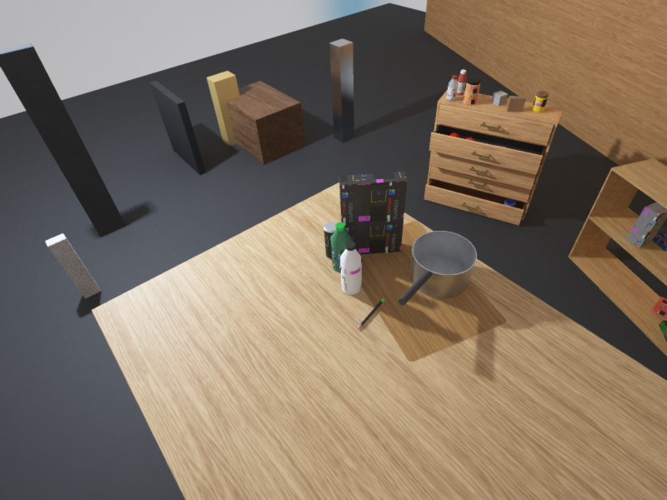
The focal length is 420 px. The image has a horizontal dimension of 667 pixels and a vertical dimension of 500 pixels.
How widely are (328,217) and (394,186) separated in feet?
1.373

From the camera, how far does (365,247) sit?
57.73 inches

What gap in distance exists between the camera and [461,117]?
2.461 meters

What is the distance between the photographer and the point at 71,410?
1.908 m

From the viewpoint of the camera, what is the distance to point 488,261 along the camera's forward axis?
2453 millimetres

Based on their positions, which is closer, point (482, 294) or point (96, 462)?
point (482, 294)

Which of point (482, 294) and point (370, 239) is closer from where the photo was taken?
point (482, 294)

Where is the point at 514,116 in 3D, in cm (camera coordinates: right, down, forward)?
(100.3, -74.0, 231.8)

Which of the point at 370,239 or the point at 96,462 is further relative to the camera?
the point at 96,462

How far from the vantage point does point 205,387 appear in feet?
3.770

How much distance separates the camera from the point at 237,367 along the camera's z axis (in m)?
1.189

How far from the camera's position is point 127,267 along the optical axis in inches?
100.47

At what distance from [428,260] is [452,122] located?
1378mm

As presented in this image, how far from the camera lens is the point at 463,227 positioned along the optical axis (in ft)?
8.765

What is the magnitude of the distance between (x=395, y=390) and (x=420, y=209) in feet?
6.140

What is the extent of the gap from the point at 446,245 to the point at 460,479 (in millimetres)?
721

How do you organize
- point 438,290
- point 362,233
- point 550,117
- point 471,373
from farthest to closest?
point 550,117 → point 362,233 → point 438,290 → point 471,373

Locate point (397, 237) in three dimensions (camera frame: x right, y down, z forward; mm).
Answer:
(220, -42, 1444)

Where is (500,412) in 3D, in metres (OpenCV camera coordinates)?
(0.424, 0.411, 1.064)

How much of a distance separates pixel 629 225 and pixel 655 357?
665 mm

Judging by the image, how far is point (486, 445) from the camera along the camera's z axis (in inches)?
39.65

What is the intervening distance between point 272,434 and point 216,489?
169 millimetres

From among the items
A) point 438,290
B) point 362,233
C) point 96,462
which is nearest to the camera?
point 438,290
